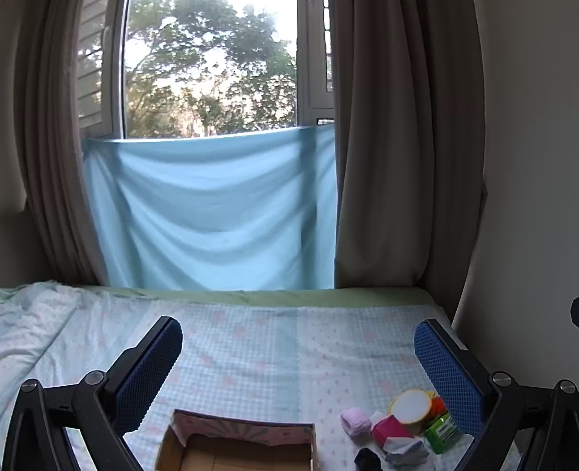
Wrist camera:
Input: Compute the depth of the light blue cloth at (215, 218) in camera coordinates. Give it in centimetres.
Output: 121.3 cm
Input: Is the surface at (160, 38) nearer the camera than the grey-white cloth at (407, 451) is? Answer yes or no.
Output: no
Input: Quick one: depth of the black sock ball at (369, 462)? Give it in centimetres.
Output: 41.2 cm
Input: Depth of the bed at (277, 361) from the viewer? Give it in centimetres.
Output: 75.6 cm
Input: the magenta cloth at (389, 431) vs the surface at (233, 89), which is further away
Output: the surface at (233, 89)
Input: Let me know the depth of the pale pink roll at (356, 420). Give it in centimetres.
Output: 51.1 cm
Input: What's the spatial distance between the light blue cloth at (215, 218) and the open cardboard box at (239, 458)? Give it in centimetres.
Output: 96.9 cm
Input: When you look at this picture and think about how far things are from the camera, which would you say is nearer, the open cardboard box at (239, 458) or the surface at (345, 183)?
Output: the open cardboard box at (239, 458)
